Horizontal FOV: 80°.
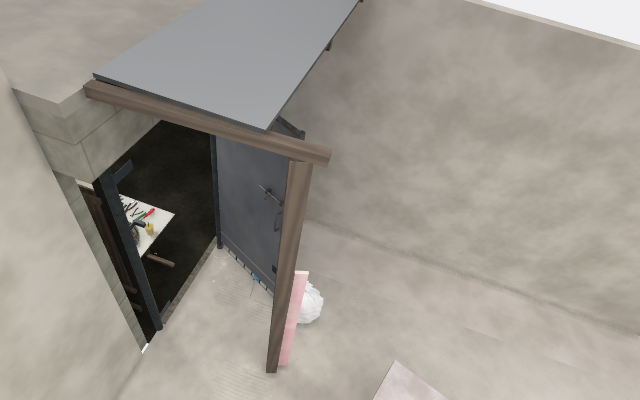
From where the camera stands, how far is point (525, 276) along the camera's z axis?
12.491 ft

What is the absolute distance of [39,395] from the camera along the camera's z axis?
1.951 meters

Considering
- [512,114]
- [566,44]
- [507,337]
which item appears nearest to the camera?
[566,44]

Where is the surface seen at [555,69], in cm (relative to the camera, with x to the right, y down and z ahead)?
(151.7, -84.1, 244.7)

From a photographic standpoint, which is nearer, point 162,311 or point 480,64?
point 480,64

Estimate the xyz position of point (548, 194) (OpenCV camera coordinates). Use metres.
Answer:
(1.858, -0.045, 3.089)

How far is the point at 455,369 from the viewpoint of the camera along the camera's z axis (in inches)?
131.91

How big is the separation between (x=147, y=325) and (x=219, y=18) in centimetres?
255.3

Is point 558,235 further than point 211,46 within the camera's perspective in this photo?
Yes

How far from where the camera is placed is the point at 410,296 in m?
3.774

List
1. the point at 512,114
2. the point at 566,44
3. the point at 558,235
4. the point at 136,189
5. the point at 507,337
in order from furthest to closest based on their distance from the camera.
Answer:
1. the point at 136,189
2. the point at 507,337
3. the point at 558,235
4. the point at 512,114
5. the point at 566,44

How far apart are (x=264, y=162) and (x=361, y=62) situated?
1075mm

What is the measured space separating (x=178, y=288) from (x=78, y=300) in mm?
1465

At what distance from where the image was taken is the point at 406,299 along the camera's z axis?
3744mm

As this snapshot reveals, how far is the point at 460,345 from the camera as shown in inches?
138.19

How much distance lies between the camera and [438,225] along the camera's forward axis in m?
3.690

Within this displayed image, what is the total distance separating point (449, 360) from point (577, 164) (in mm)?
1947

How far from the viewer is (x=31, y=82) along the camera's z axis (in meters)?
1.300

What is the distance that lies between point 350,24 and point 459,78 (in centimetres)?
85.2

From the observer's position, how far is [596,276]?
3.528m

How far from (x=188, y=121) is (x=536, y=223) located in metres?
3.127

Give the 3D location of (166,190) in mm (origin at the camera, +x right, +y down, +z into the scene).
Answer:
(-1688, -104, 4176)

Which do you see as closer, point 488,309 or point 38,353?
point 38,353
